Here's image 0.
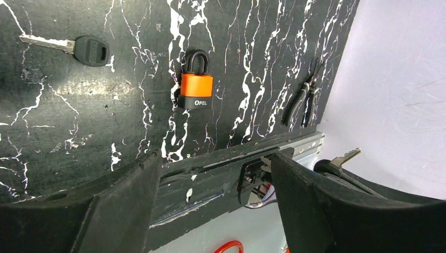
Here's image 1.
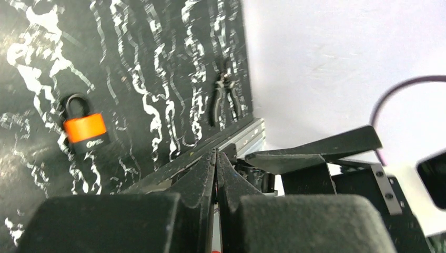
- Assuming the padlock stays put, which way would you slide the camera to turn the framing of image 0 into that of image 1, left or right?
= right
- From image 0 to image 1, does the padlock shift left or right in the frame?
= left
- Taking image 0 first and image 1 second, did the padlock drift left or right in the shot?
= left
